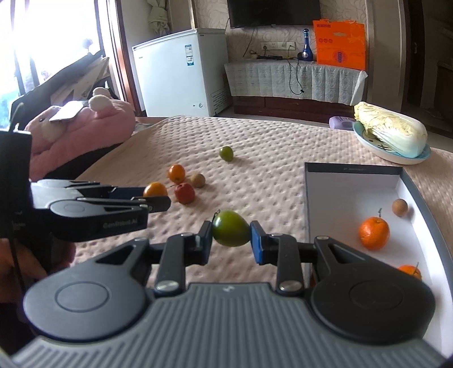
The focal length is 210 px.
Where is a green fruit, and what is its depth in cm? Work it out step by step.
Location: (230, 229)
Edges: (231, 210), (231, 246)
Apparent size = 246 - 210 = 36 px
Physical size ≈ 2.4 cm
Distance = focal length * physical size / apparent size = 210 * 2.4 / 36 = 14.0 cm
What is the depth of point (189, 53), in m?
1.57
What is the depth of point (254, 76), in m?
1.69
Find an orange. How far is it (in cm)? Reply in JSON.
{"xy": [373, 230], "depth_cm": 18.6}
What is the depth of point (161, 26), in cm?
198.1
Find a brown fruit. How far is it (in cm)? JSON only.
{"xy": [400, 207], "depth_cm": 21.6}
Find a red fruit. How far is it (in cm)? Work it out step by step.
Location: (184, 193)
Edges: (181, 183), (188, 203)
Apparent size = sqrt((188 - 181)^2 + (203 - 183)^2) = 21 px
Physical size ≈ 3.1 cm
Distance = focal length * physical size / apparent size = 210 * 3.1 / 21 = 31.0 cm
